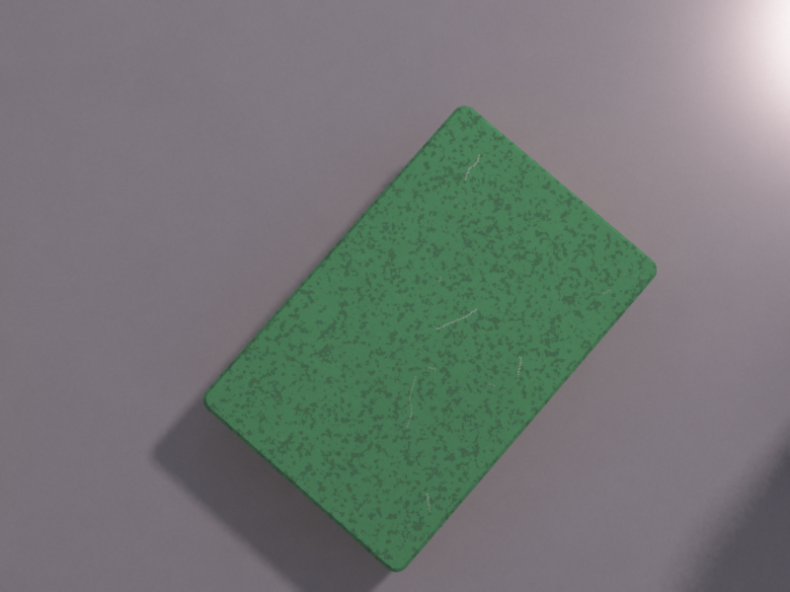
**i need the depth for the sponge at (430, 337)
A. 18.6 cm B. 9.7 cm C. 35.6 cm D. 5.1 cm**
C

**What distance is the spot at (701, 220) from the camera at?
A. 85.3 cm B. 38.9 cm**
B

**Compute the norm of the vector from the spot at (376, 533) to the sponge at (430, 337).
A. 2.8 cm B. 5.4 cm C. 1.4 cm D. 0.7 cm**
B

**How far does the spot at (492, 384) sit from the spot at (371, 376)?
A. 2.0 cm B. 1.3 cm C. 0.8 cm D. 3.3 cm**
D

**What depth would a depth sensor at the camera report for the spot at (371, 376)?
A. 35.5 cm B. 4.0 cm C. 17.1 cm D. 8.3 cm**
A

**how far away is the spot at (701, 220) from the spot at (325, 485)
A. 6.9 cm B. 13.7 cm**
B

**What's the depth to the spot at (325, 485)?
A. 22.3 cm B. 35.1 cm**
B

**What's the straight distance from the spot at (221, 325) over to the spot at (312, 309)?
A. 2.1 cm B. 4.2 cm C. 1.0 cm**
B

